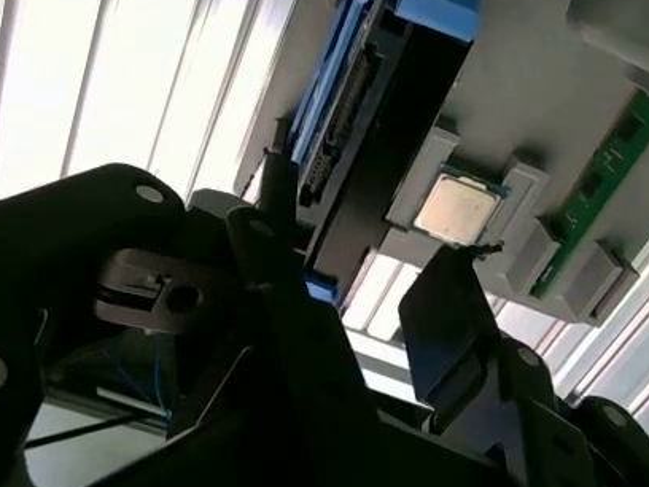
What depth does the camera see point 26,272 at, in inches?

About 3.1 inches.

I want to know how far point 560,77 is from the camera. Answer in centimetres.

About 28.8 centimetres.

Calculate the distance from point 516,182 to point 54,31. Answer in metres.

About 0.223 metres.

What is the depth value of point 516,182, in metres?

About 0.301 metres.

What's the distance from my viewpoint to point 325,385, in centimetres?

About 7.9 centimetres.

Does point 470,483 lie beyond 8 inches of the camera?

No.

